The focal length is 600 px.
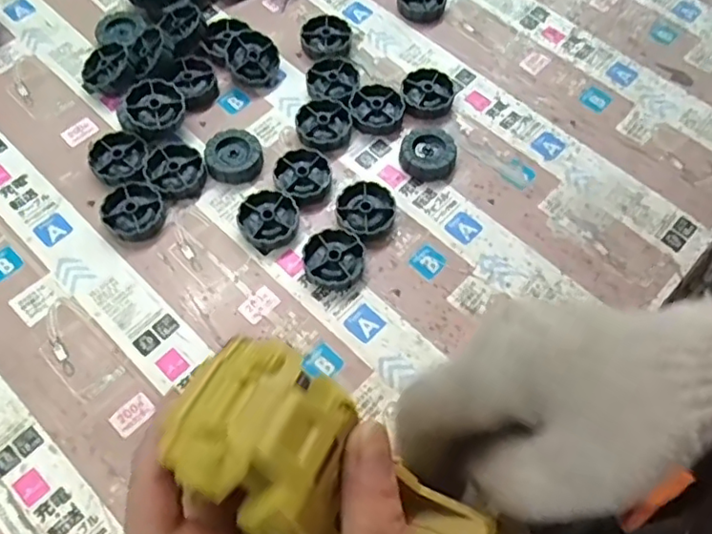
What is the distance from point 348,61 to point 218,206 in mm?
153

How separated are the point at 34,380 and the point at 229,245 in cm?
13.9

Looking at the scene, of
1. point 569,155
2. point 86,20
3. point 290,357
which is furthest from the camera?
point 86,20

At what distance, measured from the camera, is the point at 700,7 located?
1.593 feet

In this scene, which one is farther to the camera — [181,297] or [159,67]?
[159,67]

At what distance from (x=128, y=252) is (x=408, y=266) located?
181mm

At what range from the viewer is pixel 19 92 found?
447 millimetres

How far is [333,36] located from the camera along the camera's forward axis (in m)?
0.463

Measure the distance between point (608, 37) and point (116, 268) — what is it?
406 mm

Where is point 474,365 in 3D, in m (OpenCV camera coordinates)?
(0.046, 0.038, 0.234)

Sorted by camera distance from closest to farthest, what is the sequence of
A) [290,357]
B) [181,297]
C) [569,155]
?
[290,357]
[181,297]
[569,155]

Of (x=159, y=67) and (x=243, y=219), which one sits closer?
(x=243, y=219)

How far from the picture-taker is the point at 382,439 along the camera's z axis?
0.698ft

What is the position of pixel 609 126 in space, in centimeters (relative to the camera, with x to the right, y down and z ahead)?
(18.5, -10.3, 44.1)

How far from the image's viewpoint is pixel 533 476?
0.734 ft

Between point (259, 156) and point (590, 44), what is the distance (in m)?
0.275

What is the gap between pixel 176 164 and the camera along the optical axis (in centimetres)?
40.9

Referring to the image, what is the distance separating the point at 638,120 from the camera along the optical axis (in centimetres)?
44.3

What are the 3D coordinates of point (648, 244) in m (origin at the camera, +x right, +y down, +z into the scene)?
(0.193, -0.015, 0.399)

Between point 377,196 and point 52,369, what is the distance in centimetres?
22.5

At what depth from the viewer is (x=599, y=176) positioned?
42.1 cm

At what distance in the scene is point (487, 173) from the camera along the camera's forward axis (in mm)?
424

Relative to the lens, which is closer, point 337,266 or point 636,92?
point 337,266
